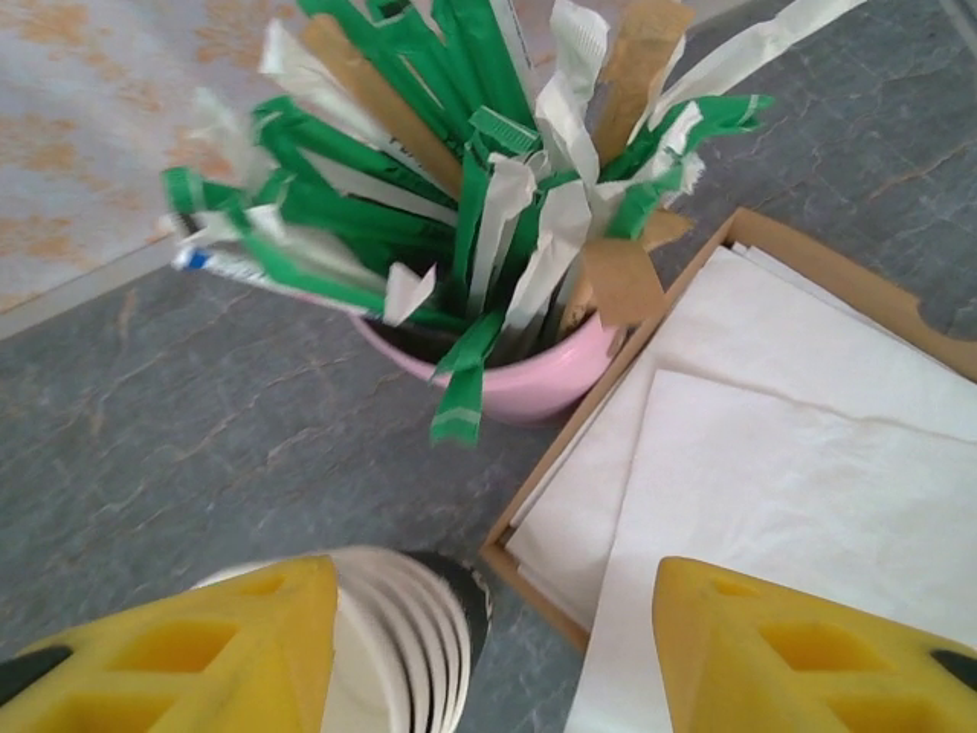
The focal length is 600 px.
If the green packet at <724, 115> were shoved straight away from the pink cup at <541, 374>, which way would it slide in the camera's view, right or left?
right
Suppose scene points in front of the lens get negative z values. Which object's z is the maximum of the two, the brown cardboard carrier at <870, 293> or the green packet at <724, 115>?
the green packet
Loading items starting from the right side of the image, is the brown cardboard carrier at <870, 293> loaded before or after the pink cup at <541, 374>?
before
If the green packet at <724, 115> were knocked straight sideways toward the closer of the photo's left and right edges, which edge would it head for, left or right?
right
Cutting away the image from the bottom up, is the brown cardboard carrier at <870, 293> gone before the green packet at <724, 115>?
yes
